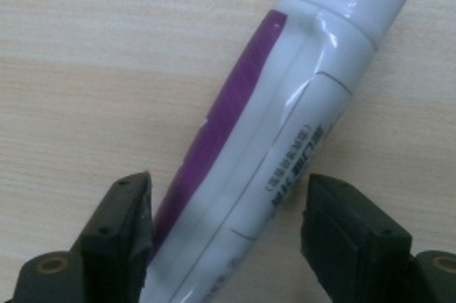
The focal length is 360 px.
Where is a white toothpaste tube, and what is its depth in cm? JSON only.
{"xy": [300, 66], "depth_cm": 8.7}
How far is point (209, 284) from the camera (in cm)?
10.5
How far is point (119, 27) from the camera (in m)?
0.123
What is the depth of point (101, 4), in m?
0.122
